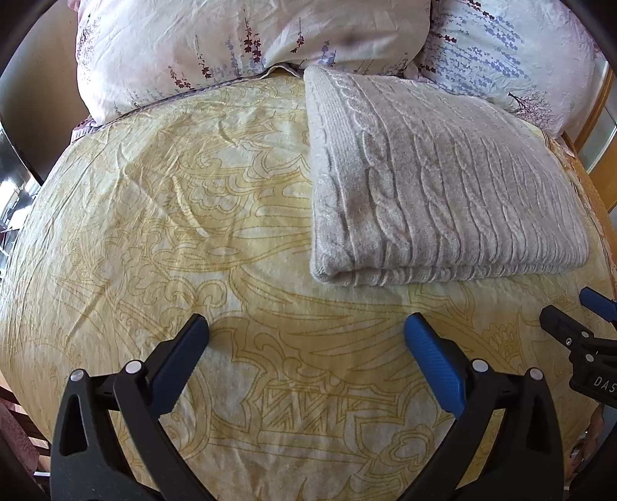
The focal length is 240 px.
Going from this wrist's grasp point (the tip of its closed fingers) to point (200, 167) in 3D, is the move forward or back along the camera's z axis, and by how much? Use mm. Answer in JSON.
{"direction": "forward", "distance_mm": 40}

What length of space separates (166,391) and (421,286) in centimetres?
13.2

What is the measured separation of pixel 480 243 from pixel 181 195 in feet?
0.639

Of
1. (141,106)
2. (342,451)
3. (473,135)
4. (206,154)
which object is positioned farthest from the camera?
(141,106)

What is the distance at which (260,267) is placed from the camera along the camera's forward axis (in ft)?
0.422

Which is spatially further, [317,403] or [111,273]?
[111,273]

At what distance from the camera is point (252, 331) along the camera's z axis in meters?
0.112

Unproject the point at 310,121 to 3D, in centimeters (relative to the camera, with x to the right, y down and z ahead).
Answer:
(0.3, -9.1, 14.8)

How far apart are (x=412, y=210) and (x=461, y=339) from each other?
0.255 feet

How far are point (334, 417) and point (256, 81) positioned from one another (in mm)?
353

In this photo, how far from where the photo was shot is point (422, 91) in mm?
147

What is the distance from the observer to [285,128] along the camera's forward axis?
193mm

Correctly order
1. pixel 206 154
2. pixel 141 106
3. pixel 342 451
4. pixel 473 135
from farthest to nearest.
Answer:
pixel 141 106 > pixel 206 154 > pixel 473 135 > pixel 342 451

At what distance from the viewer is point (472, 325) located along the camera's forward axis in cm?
10.9

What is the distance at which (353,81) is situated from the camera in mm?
137

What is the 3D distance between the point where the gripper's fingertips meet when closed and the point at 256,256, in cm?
4.3

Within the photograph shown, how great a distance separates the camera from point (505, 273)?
11.4 cm

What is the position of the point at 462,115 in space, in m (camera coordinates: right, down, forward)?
(0.120, -0.105, 0.130)

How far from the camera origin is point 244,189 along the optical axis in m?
0.157

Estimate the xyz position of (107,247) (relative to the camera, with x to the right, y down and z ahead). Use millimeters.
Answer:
(-151, -4, 133)

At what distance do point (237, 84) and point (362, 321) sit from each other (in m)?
0.313

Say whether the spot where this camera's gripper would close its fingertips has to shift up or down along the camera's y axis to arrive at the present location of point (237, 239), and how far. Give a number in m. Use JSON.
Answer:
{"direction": "up", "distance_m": 0.042}

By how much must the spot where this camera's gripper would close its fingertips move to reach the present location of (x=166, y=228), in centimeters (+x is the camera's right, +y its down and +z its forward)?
(-9.5, -5.1, 1.1)

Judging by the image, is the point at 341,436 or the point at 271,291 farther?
the point at 271,291

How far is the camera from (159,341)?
106mm

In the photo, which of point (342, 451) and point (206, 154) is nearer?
point (342, 451)

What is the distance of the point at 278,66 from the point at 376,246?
0.287 m
